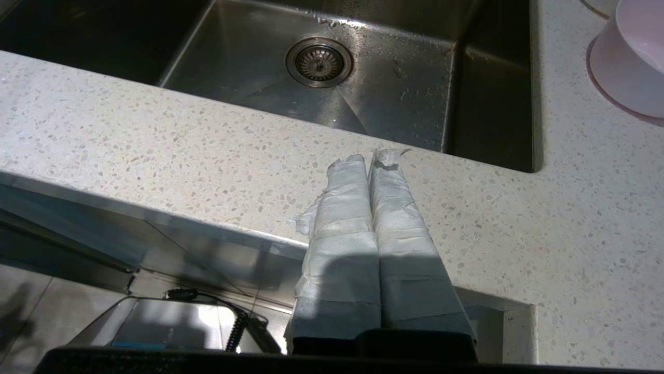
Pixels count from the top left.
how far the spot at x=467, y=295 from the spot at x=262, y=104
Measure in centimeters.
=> roughly 44.1 cm
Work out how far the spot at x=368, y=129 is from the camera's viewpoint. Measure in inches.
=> roughly 21.0 in
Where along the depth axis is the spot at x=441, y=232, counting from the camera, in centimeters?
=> roughly 22.6 cm
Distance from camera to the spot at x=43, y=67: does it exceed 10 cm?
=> yes
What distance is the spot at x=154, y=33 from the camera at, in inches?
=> roughly 20.8 in
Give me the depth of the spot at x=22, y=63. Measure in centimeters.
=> roughly 26.8 cm
